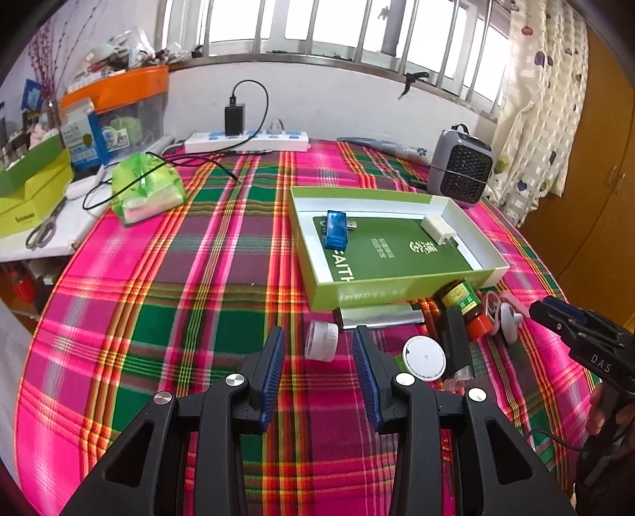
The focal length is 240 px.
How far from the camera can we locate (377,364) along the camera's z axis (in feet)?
0.285

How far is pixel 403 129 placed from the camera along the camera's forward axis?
2.094 feet

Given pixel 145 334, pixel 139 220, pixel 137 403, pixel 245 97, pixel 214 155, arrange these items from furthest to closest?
1. pixel 245 97
2. pixel 214 155
3. pixel 139 220
4. pixel 145 334
5. pixel 137 403

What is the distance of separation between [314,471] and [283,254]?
0.188 m

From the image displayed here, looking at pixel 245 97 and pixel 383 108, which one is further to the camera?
pixel 383 108

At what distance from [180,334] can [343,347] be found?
126 millimetres

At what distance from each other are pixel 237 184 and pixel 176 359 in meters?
0.258

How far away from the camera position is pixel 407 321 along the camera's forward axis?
19.0 cm

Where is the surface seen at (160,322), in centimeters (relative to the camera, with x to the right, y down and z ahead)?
(-12.7, 4.2, 16.7)

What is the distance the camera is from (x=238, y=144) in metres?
0.411

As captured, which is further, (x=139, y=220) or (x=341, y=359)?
(x=139, y=220)

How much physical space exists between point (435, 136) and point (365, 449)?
2.804 ft

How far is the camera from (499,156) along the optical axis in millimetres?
534

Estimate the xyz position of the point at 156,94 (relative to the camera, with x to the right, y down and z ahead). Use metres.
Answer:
(-0.387, -0.425, 0.379)

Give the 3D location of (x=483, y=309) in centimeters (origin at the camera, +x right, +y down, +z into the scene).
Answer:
(15.0, 3.6, 18.2)

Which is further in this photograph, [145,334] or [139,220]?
[139,220]

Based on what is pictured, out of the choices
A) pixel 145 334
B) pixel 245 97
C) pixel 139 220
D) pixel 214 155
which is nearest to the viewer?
pixel 145 334

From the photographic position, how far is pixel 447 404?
66 mm

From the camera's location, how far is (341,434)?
132 mm

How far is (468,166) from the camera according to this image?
32.4 centimetres

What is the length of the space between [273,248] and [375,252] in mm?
106

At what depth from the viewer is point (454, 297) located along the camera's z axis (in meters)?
0.194

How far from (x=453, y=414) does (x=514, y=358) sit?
0.202 m
